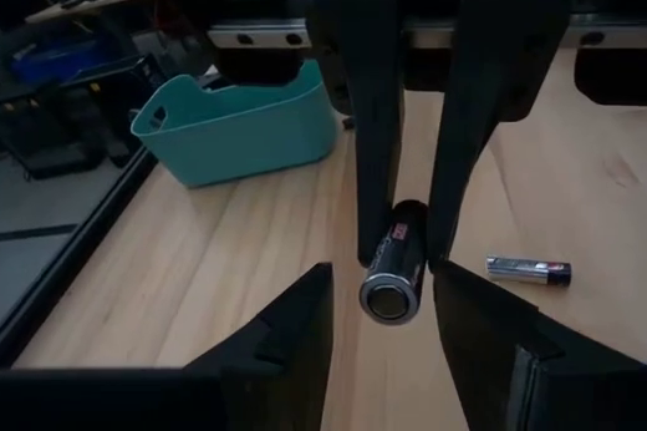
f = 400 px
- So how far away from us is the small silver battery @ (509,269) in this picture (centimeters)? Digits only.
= 25.9
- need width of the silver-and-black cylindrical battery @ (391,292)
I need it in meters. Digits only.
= 0.013
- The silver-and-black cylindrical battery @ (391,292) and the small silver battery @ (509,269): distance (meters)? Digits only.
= 0.196
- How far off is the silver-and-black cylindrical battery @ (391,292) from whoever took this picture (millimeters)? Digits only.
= 90
